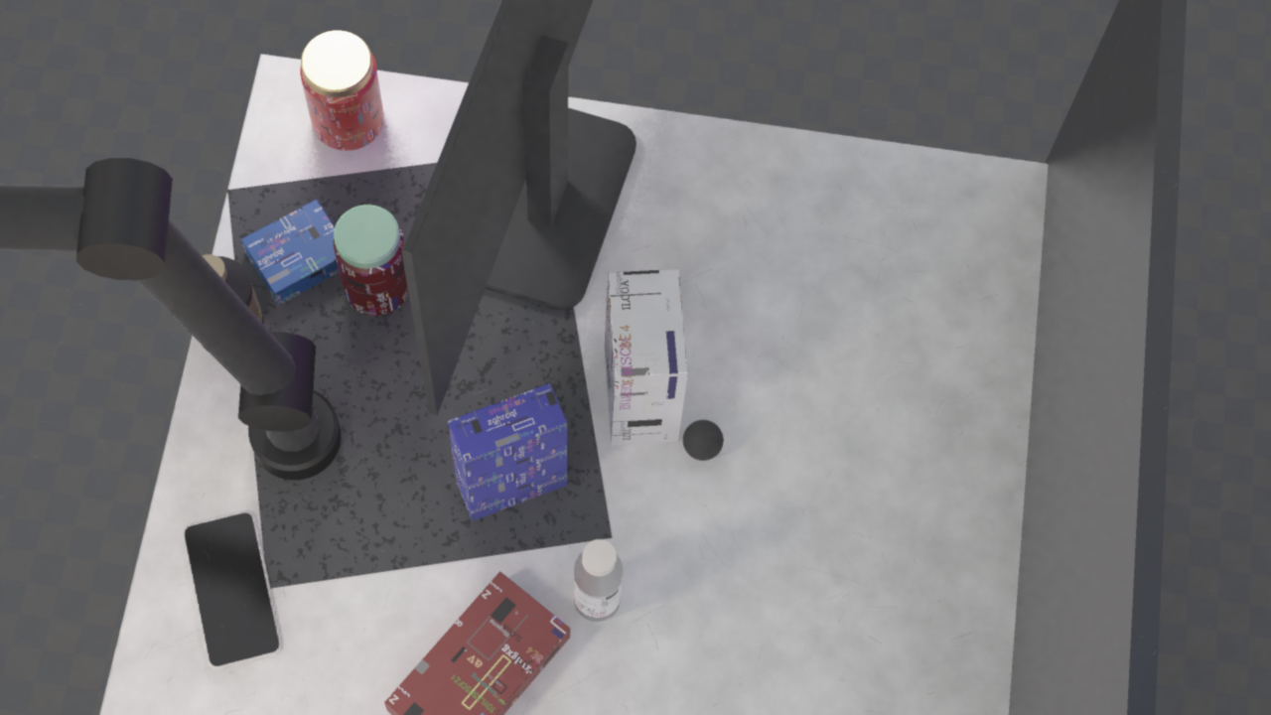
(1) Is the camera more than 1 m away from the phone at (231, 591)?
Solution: yes
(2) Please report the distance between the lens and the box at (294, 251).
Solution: 2.05 m
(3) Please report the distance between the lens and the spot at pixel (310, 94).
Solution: 2.04 m
